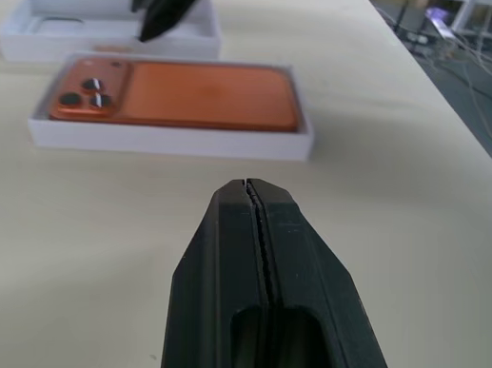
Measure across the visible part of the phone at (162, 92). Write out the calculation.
Real size ≈ 16.0 cm
Endpoints: (57, 87), (295, 100)
Apparent size = √((295 - 57)² + (100 - 87)²) = 238 px
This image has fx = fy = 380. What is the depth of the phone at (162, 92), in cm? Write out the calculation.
Distance = focal length · real size / apparent size = 380 · 16.0 / 238 = 25.5 cm
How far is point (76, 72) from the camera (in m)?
0.26
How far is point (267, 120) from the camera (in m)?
0.24
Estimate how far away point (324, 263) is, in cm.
6.5
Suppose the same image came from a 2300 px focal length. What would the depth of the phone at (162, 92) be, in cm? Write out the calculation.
Distance = focal length · real size / apparent size = 2300 · 16.0 / 238 = 154.6 cm
